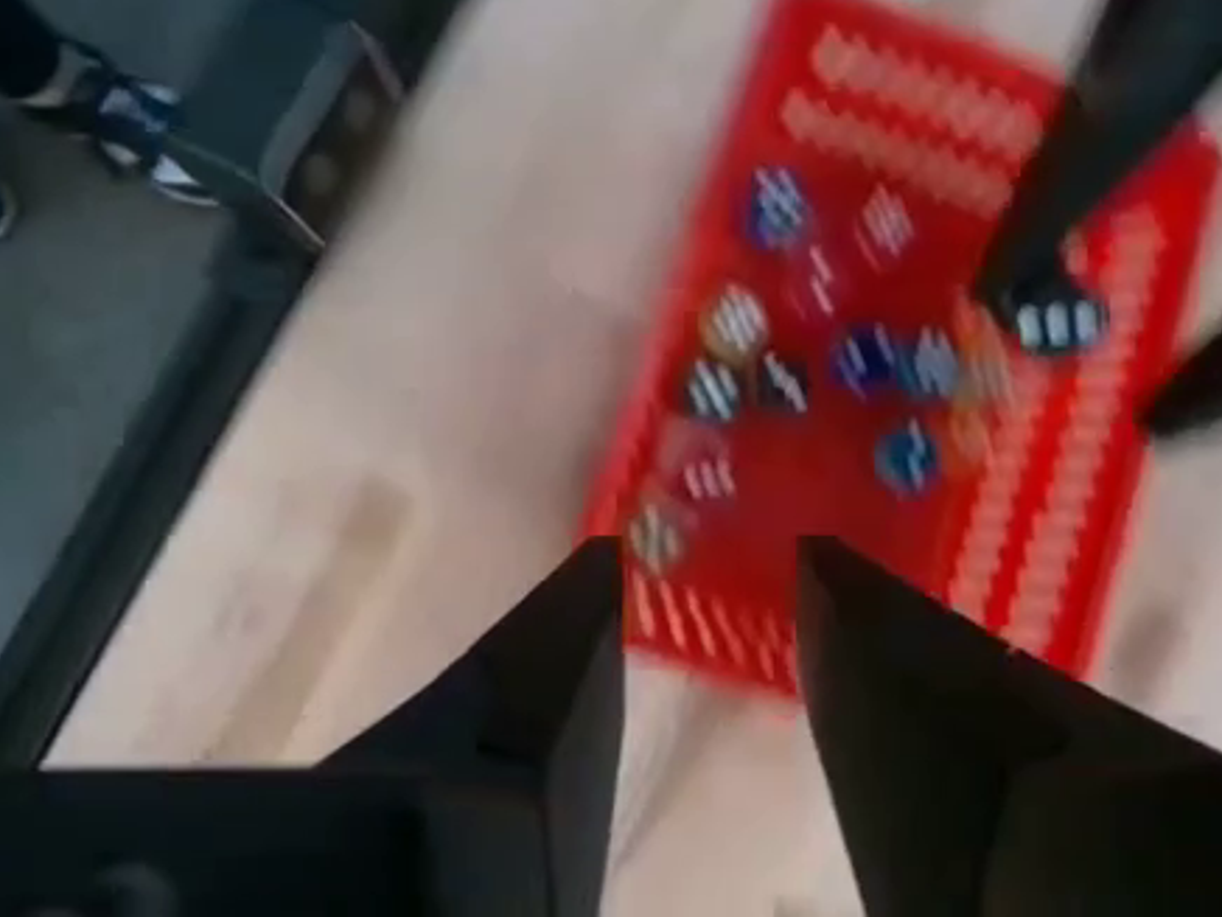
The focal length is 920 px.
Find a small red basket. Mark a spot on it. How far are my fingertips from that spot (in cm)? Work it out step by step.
Where the fingertips would meet: at (723, 567), depth ≈ 10.9 cm
Small red basket: at (881, 136), depth ≈ 23.9 cm
Ahead = object depth − fingertip depth = 23.9 − 10.9 = 13.0 cm
Right of the fingertips ≈ 5.4 cm
Down from the fingertips ≈ -9.1 cm
Straight-line distance = √(ahead² + right² + down²) = √(13.0² + 5.4² + (-9.1)²) = 16.8 cm
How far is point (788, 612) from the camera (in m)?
0.242
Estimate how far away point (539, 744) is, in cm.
6.1
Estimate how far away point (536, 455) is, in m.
0.243
